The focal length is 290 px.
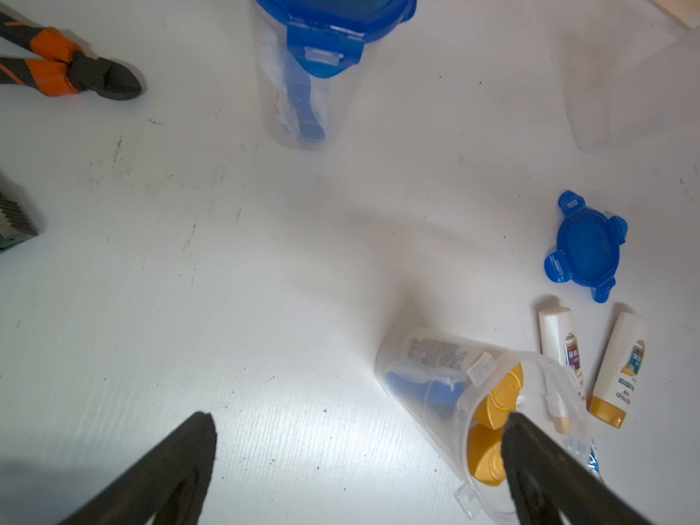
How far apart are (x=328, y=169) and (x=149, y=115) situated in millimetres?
144

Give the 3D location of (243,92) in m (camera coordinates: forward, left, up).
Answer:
(0.252, 0.090, 0.136)

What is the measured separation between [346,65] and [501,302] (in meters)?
0.265

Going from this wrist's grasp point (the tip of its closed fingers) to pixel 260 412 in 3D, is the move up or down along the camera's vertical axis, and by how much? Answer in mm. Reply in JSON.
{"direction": "down", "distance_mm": 65}

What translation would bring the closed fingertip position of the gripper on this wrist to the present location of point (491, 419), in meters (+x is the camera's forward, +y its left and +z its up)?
(0.065, -0.076, -0.031)

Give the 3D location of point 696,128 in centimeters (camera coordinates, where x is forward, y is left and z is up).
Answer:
(40.1, -49.4, 17.9)

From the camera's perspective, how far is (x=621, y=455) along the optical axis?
1.094 feet

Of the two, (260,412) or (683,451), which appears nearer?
(260,412)

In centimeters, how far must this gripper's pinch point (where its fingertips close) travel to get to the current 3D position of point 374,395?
18.3

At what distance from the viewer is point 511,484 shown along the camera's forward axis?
0.289 ft

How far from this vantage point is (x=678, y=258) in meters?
0.377

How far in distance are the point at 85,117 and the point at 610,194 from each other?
0.537 m

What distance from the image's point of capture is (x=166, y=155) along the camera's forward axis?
0.773 ft

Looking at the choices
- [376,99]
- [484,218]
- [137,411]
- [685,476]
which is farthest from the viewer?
[685,476]

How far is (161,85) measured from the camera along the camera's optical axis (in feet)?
0.779

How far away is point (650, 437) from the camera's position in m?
0.346

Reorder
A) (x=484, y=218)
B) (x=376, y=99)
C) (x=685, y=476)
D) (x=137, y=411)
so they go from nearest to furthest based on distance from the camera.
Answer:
(x=137, y=411), (x=376, y=99), (x=484, y=218), (x=685, y=476)

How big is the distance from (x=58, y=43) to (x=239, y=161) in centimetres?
13.0

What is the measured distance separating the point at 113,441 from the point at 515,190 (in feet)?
1.366

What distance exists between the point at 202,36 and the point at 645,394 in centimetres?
59.5

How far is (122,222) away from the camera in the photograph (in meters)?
0.226

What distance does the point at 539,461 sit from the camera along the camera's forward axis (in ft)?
0.243

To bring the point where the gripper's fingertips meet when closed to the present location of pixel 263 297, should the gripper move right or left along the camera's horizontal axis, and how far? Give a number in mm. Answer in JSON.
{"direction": "left", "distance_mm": 75}

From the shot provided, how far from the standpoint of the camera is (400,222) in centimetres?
28.1

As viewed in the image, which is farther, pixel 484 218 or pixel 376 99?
pixel 484 218

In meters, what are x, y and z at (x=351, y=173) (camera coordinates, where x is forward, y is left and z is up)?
(0.272, -0.002, 0.077)
